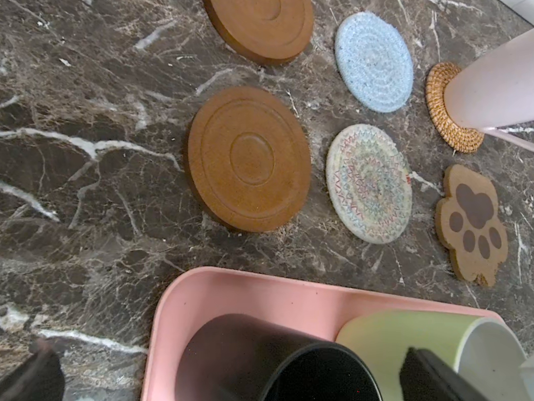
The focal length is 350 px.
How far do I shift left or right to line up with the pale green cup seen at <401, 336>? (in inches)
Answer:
right by 4.5
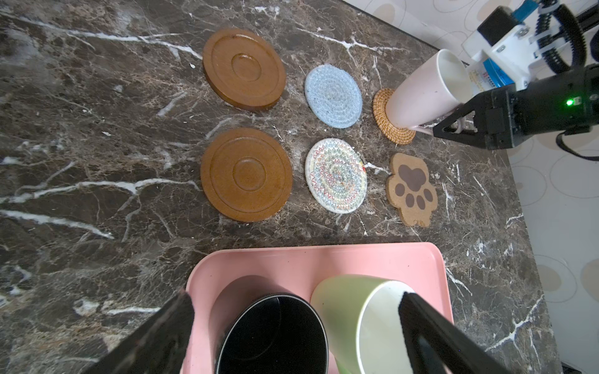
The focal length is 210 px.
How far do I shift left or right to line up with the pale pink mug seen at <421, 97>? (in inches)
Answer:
right by 7.2
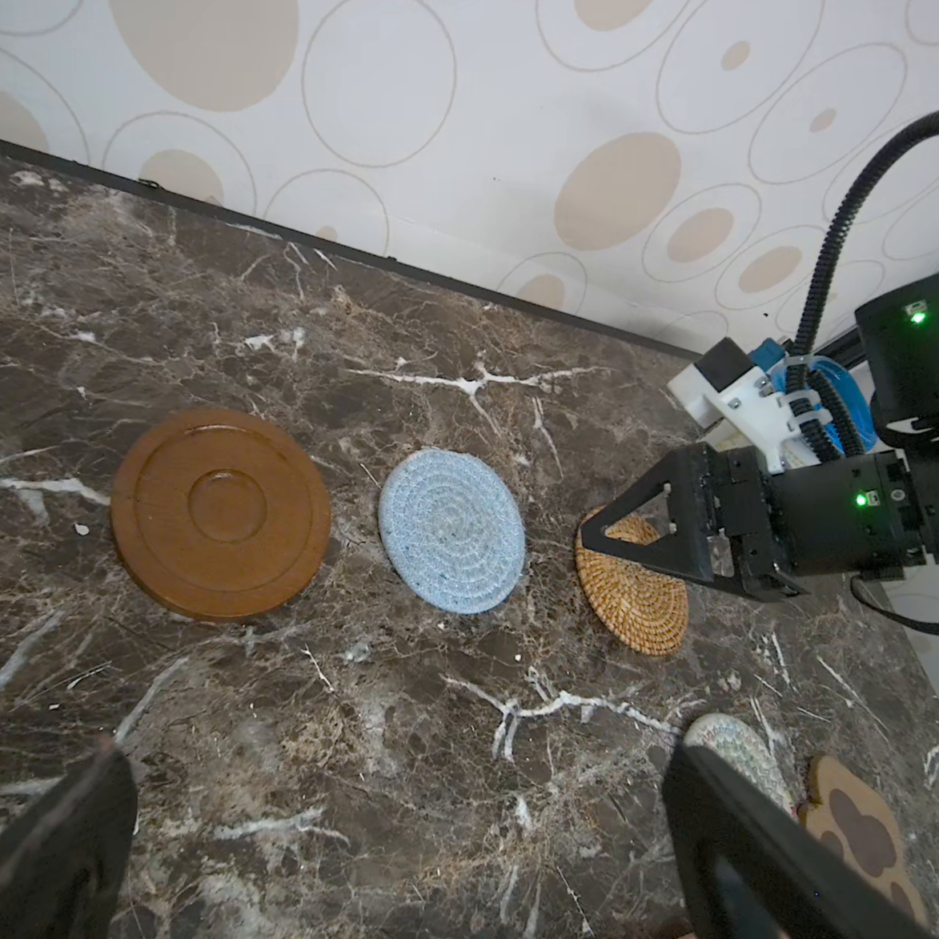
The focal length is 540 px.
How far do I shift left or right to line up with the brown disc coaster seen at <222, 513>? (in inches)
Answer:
left by 3.6
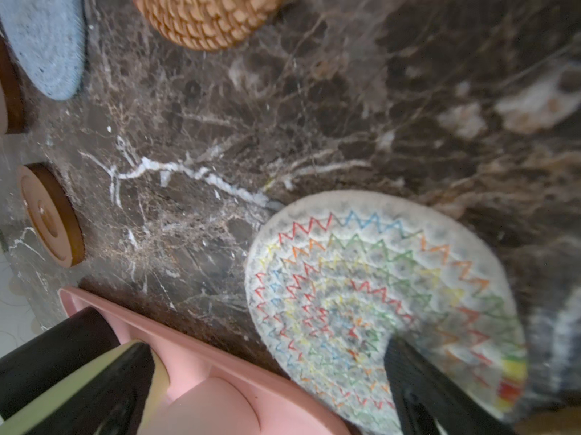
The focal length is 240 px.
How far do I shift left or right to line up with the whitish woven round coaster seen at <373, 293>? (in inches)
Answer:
right by 1.5
